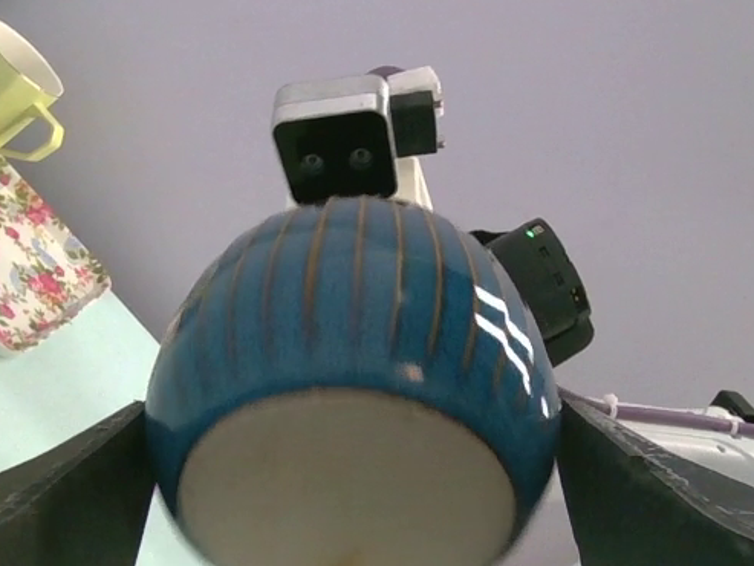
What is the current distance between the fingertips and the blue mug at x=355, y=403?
4.6 centimeters

